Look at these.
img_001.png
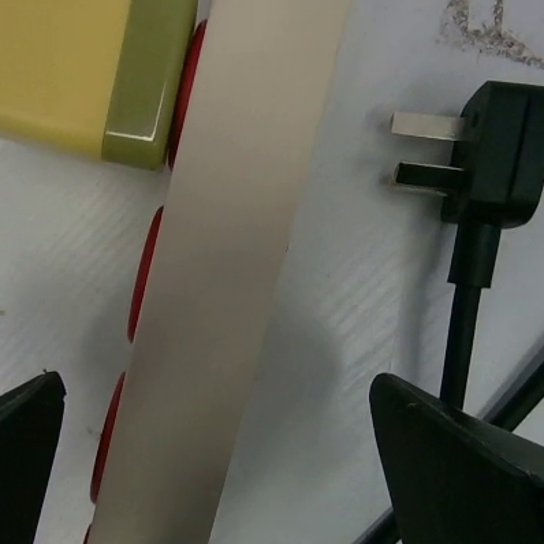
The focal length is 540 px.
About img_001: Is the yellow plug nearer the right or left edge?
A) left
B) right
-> A)
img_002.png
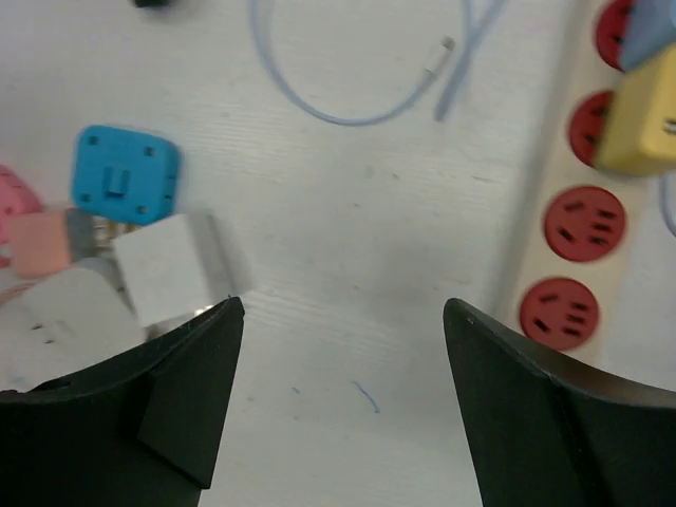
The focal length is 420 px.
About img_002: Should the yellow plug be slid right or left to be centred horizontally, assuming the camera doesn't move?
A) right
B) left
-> B)
